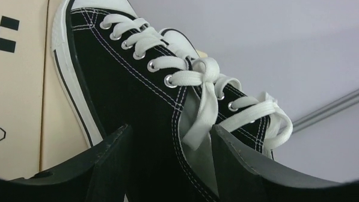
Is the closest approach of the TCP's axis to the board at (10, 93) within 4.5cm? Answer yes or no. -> no
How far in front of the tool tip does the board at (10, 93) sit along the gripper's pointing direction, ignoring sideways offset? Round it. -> 1in
